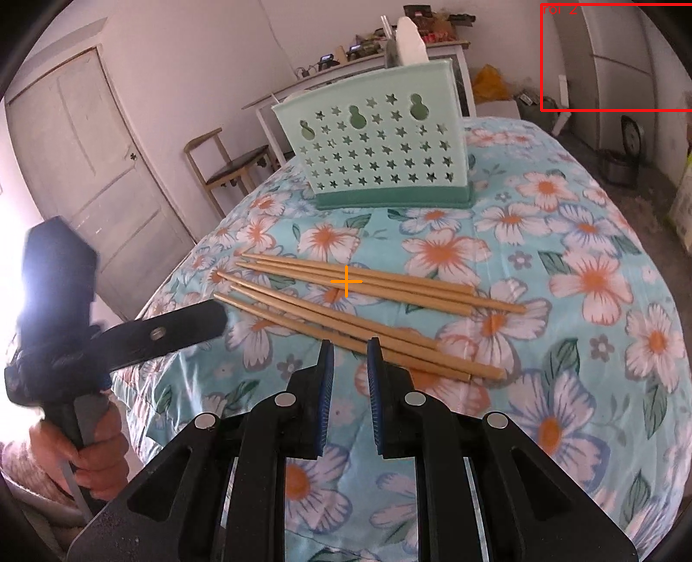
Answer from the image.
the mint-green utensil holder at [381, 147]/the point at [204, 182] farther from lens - The point at [204, 182].
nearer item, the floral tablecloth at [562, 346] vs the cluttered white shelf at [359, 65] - The floral tablecloth.
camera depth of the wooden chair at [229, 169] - 140 cm.
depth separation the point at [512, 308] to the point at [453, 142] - 5 cm.
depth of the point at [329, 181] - 28 cm.
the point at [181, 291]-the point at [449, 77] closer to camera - The point at [449, 77].
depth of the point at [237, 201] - 174 cm.
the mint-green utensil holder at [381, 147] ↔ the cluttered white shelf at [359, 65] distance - 104 cm.
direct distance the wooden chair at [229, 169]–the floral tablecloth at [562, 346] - 172 cm.
